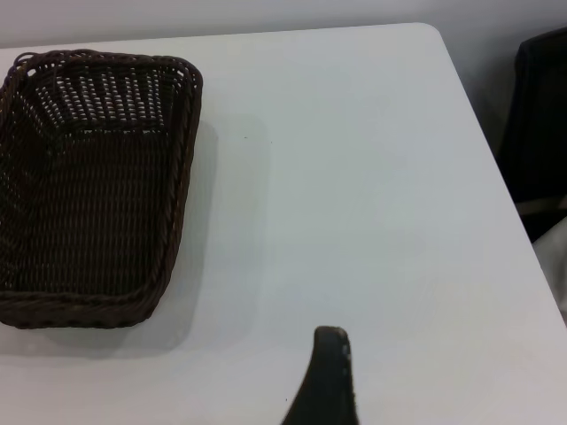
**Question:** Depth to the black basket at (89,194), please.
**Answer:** 21.1 in.

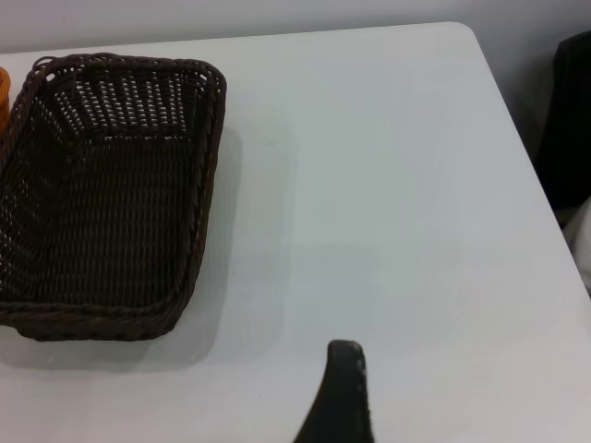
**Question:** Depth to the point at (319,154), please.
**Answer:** 22.4 in.

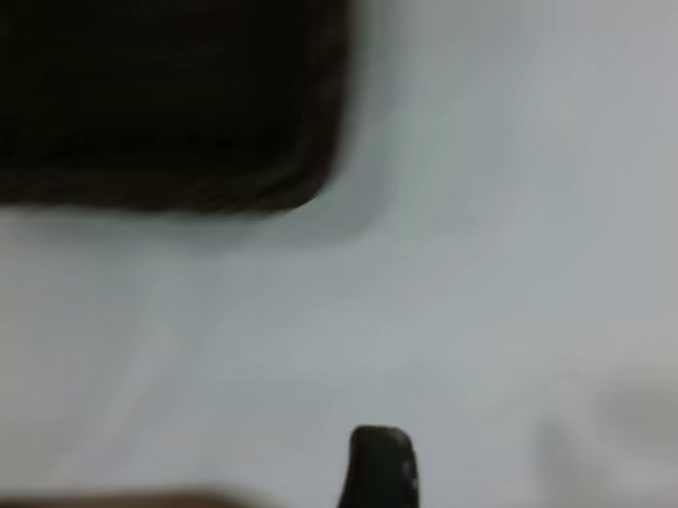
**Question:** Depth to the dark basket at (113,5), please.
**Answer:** 18.1 in.

